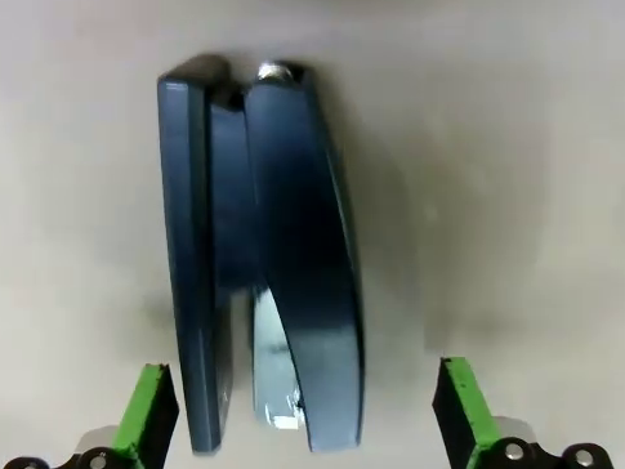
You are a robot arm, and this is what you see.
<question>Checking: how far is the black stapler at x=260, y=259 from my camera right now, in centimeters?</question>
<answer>10.6 cm.</answer>
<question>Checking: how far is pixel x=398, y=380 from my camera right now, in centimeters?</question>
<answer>16.0 cm.</answer>
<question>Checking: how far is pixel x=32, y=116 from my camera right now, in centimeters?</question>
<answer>12.2 cm.</answer>
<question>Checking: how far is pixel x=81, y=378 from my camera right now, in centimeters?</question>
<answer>17.4 cm.</answer>
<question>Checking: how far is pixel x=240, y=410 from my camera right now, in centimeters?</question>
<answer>17.4 cm.</answer>
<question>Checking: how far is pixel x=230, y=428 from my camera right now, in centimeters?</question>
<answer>18.0 cm.</answer>
